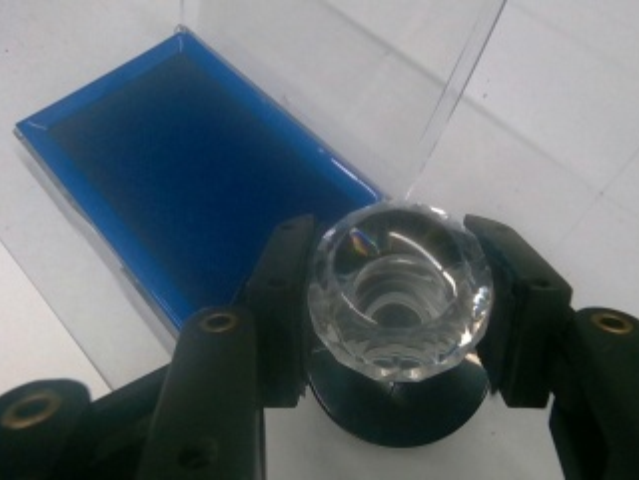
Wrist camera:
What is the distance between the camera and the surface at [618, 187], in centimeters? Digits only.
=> 17.2
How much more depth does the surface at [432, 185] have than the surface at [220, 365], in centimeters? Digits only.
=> 11.5
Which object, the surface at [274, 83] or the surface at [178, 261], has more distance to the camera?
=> surface at [274, 83]
